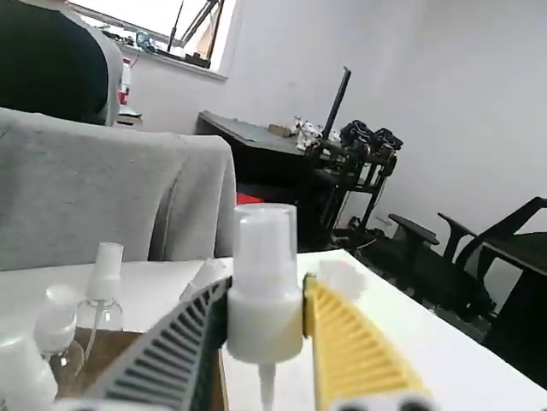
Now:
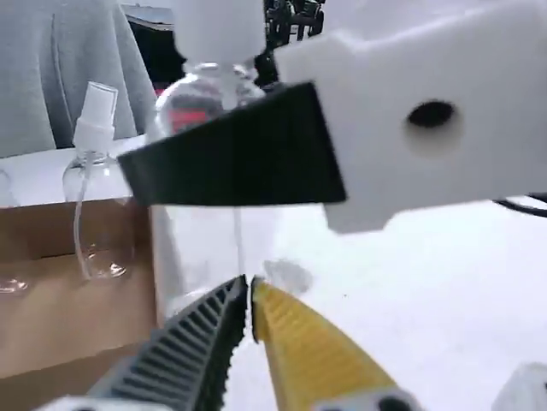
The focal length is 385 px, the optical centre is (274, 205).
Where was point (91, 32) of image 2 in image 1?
[205, 177]
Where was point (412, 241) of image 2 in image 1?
out of view
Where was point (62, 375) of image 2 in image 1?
out of view
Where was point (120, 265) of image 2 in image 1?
hidden
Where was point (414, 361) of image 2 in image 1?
out of view
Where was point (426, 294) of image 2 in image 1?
out of view
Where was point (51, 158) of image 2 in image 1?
[142, 269]
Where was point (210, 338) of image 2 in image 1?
on the gripper
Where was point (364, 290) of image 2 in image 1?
out of view
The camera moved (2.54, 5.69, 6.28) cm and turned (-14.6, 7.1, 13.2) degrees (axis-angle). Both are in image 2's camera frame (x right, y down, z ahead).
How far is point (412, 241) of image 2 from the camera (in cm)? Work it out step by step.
Match in image 1: out of view, so can't triangulate
Depth ≈ 40.2 cm
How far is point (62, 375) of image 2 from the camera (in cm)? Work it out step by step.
Match in image 1: out of view, so can't triangulate
Depth ≈ 19.8 cm
